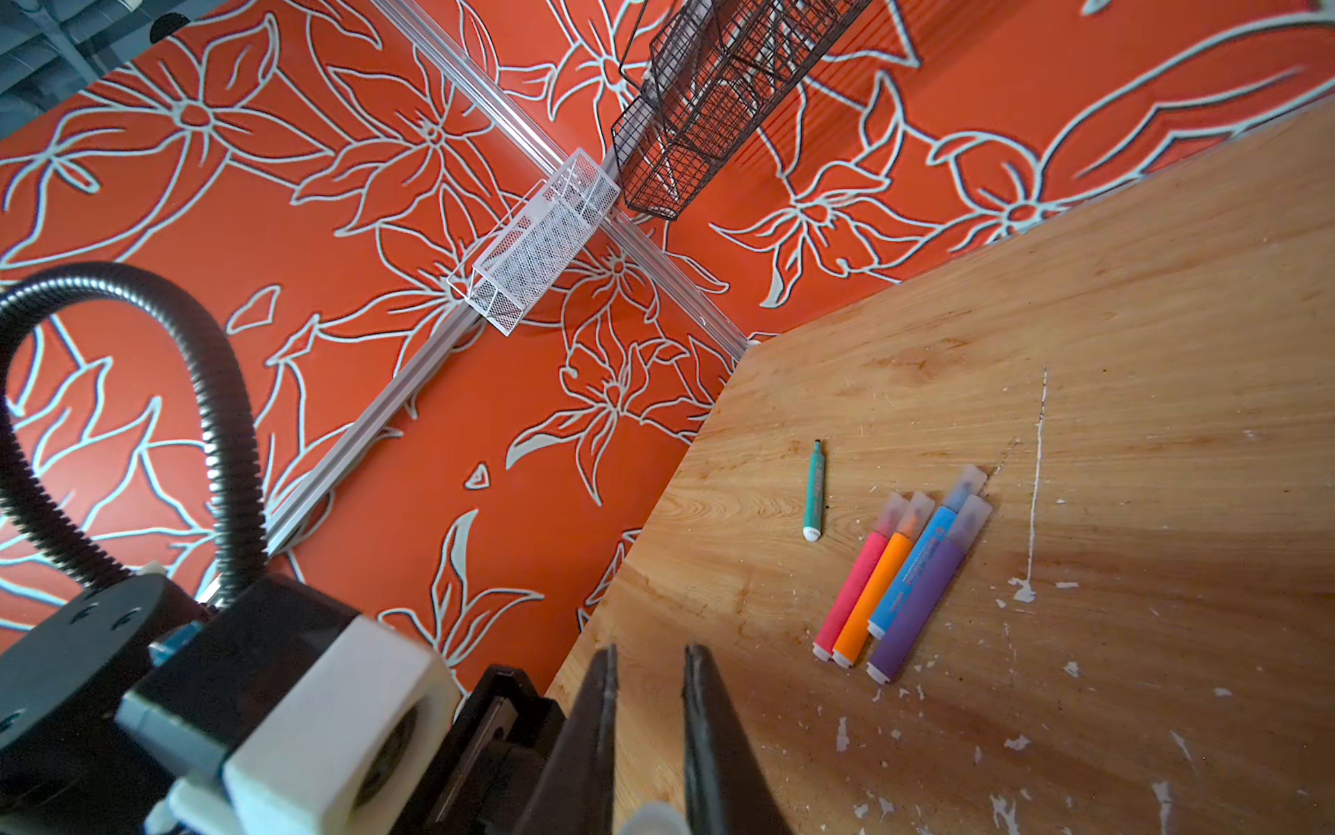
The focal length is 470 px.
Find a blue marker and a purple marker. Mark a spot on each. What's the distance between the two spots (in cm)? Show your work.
Blue marker: at (971, 482), depth ≈ 33.6 cm
Purple marker: at (911, 618), depth ≈ 30.6 cm
Difference across the image ≈ 9.9 cm
Depth difference = 33.6 - 30.6 = 3.0 cm
Straight-line distance = sqrt(difference across the image^2 + depth difference^2) = sqrt(9.9^2 + 3.0^2) = 10.3 cm
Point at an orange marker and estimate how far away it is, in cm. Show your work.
Position in the image: (850, 641)
Edges: (838, 664), (927, 496)
Apparent span = sqrt((927 - 838)^2 + (664 - 496)^2) = 190 px
Real span ≈ 13.4 cm
Depth = focal length * real span / apparent span = 470 * 13.4 / 190 = 33.1 cm
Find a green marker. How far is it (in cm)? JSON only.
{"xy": [818, 456], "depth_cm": 49.7}
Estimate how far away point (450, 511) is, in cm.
70.5
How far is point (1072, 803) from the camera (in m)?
0.207
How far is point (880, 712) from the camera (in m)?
0.295
